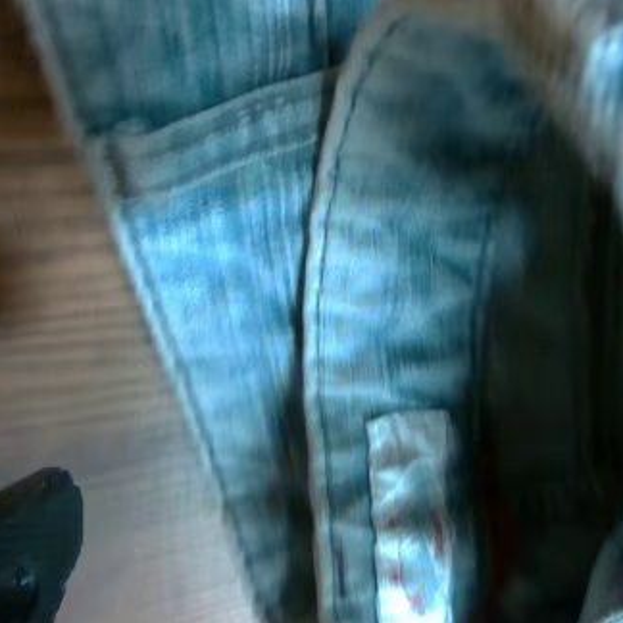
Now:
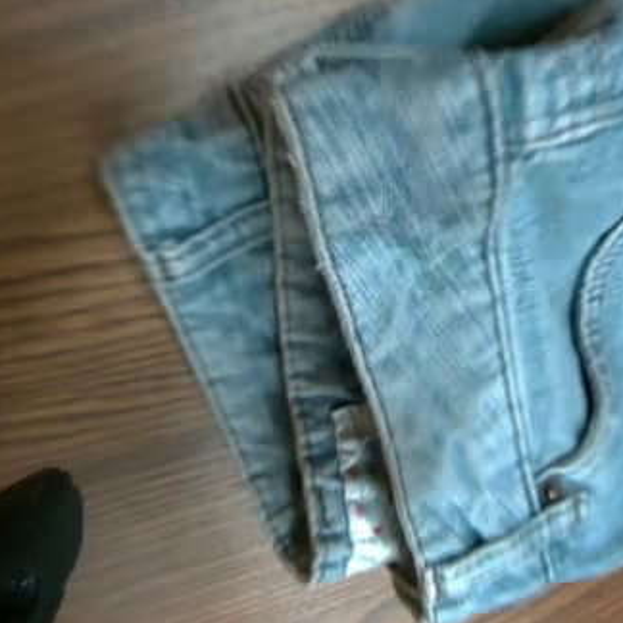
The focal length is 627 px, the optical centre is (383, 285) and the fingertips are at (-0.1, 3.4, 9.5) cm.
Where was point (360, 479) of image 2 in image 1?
[398, 528]
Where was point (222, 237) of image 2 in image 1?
[229, 130]
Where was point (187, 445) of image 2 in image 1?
[139, 446]
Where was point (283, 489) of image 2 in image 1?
[273, 524]
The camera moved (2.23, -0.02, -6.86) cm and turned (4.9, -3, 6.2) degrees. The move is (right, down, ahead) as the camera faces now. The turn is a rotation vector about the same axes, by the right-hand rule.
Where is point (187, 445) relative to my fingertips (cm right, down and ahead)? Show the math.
Same point in image 1: (139, 446)
Lens distortion: small
Without the rotation = (139, 446) rotated by (-4.9, 3, -6.2) degrees = (192, 525)
Shift in y = 525 − 445 = 80 px
Pixels from centre = 525 − 285 = 240 px
Depth = (focal length × move down − pixels from centre × move ahead) ÷ shift = (627 × (-0.02) − 240 × (-6.86)) ÷ 80 = (-12.54 − (-1646.4)) ÷ 80 = 1633.86 ÷ 80 = 20.4 cm
Right of the camera = (x − centre x) × depth ÷ focal length = (187 − 383) × 20.4 ÷ 627 = -6.4 cm
Down from the camera = (y − centre y) × depth ÷ focal length = (445 − 285) × 20.4 ÷ 627 = 5.2 cm
From the fingertips = (right, down, depth) − fingertips = (-6.4, 5.2, 20.4) − (-0.1, 3.4, 9.5) = (-6.3, 1.8, 10.9) cm
If I closed now, would that point be between the fingertips? no
